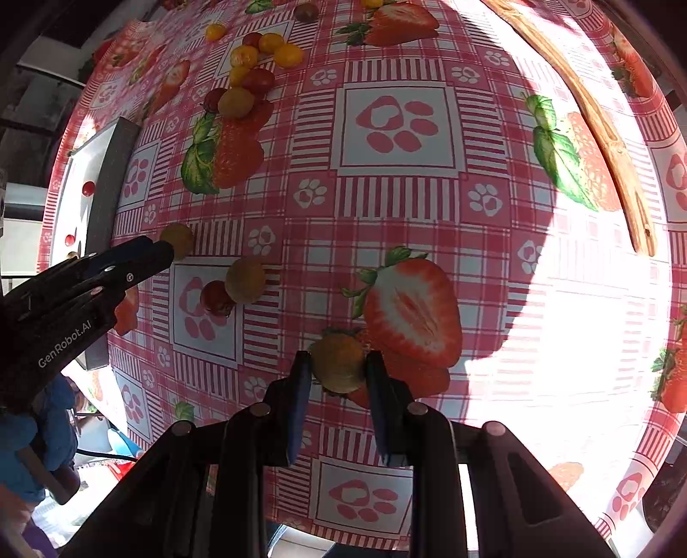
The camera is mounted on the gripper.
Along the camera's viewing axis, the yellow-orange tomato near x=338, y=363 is 10.7 centimetres out.
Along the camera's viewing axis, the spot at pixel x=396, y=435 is 6.7 centimetres out.
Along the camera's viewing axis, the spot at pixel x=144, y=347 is 19.3 centimetres out.
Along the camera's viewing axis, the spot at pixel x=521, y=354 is 11.6 centimetres out.
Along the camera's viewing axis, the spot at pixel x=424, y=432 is 6.3 centimetres out.
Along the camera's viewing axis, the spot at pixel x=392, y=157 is 13.2 centimetres out.
